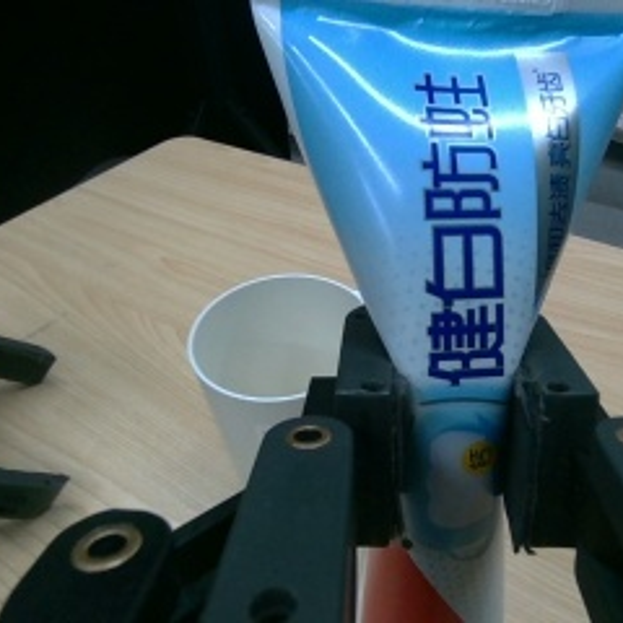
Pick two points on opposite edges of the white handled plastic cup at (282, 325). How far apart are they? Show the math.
Real size ≈ 7.6 cm
Opposite edges: (211, 411), (322, 277)
Size in the image = √((322 − 211)² + (411 − 277)²) = 174 px
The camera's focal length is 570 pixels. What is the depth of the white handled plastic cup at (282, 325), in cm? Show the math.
Distance from the camera = focal length × real size ÷ size in the image = 570 × 7.6 ÷ 174 = 24.9 cm
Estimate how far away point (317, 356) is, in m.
0.280
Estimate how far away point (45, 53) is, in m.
1.294
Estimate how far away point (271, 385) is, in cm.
28.6
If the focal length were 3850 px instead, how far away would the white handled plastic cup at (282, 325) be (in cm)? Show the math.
Distance from the camera = focal length × real size ÷ size in the image = 3850 × 7.6 ÷ 174 = 168.2 cm
